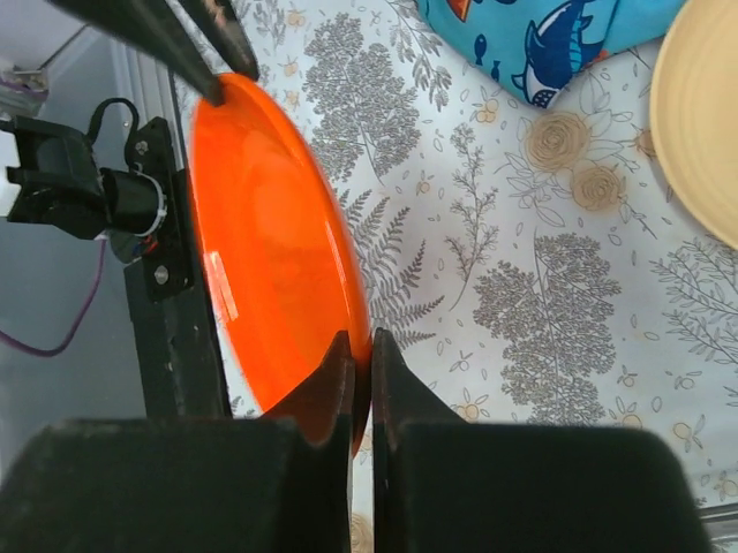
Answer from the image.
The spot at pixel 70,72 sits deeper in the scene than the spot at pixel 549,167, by 322 millimetres.
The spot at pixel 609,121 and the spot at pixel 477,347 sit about 164 millimetres from each other.
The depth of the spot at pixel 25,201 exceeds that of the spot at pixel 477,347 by 53 millimetres.
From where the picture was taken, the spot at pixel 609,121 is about 274 millimetres away.
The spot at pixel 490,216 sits 309 millimetres from the camera.
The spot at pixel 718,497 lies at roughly 241 millimetres from the camera.
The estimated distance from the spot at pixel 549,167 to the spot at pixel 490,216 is 48 millimetres.
